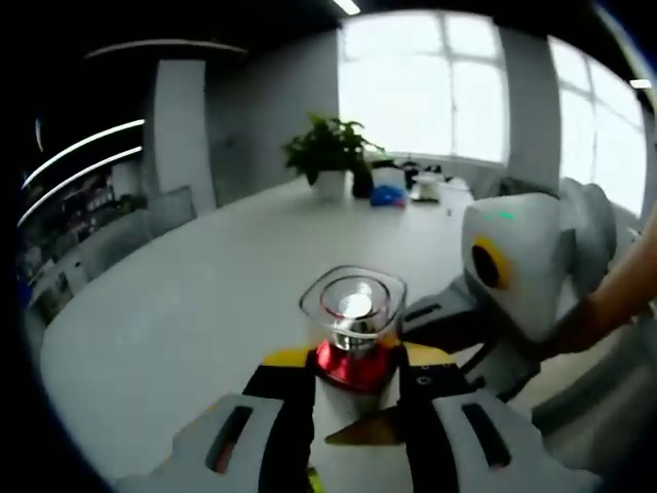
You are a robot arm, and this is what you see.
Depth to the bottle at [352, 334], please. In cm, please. It's about 8 cm away.
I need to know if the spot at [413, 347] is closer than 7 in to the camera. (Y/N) Y
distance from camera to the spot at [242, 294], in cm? It's 35 cm away.
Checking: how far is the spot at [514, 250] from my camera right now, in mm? About 67 mm from the camera.
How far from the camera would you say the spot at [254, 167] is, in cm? It's 251 cm away.
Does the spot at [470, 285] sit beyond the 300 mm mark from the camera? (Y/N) N
